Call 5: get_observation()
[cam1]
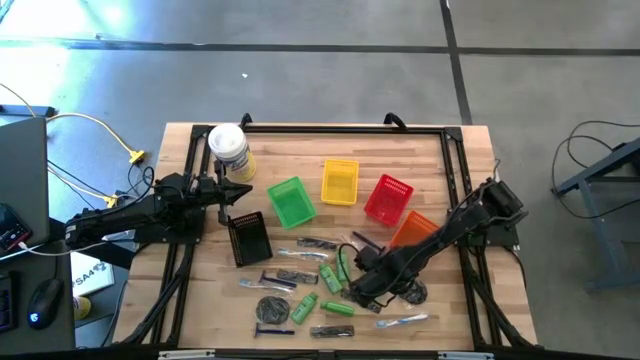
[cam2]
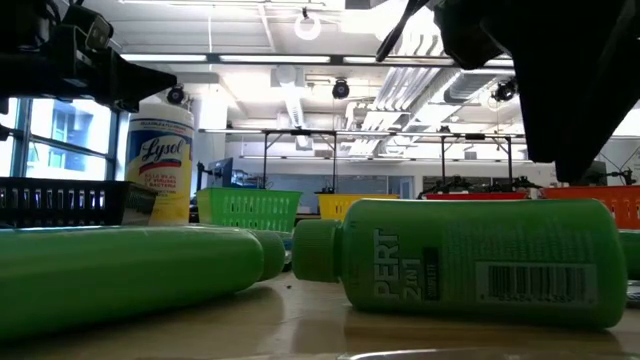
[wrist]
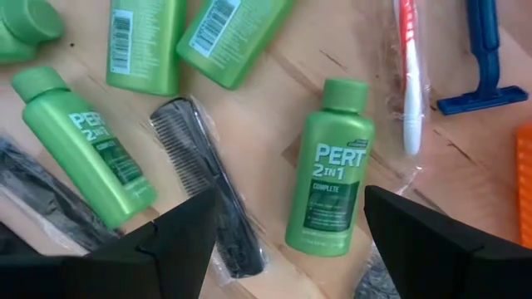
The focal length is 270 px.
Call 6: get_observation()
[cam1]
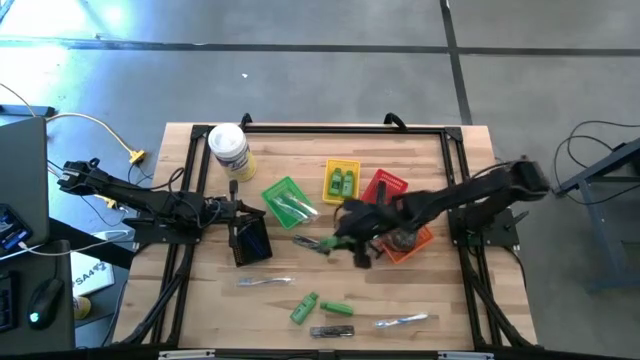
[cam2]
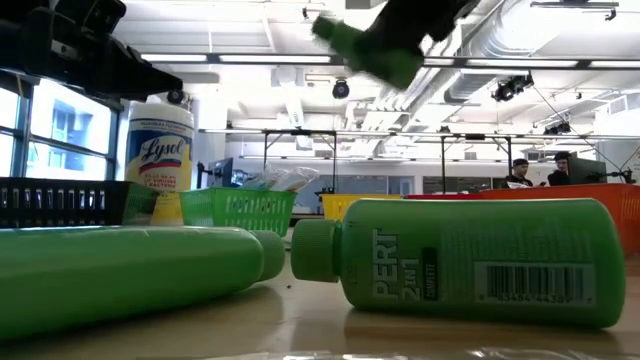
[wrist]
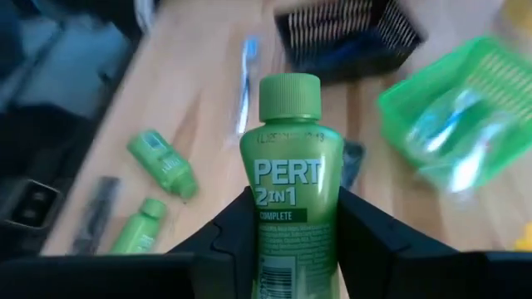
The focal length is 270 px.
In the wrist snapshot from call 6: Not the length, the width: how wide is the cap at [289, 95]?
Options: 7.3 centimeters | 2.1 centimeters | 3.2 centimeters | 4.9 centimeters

2.1 centimeters

